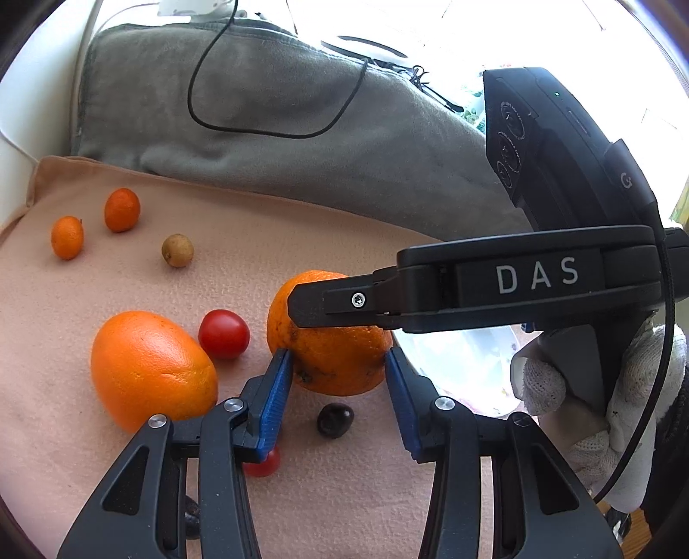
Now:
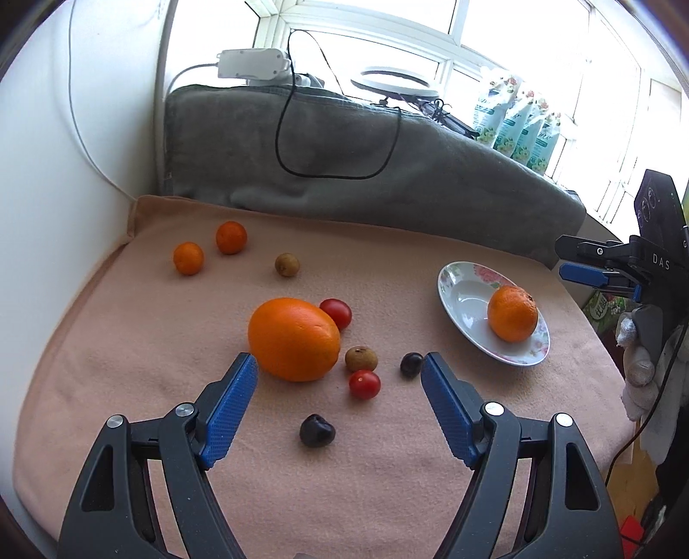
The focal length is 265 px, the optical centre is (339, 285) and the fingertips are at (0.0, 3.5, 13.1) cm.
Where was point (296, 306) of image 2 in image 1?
[144, 332]
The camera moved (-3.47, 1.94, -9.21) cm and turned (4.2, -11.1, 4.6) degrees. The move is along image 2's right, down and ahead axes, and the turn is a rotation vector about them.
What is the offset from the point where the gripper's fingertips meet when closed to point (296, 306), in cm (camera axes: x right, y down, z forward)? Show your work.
Same point in image 1: (144, 332)
Lens distortion: too large to triangulate
Estimated depth ~ 19.7 cm
Right of the camera = (x - centre x) * depth / focal length = (296 - 339) * 19.7 / 265 = -3.2 cm
Down from the camera = (y - centre y) * depth / focal length = (306 - 285) * 19.7 / 265 = 1.6 cm
Offset = (right, down, depth) - fingertips = (-3.2, 1.6, 19.7) - (0.0, 3.5, 13.1) = (-3.2, -1.9, 6.6) cm
Would the fingertips close on that exact spot? no
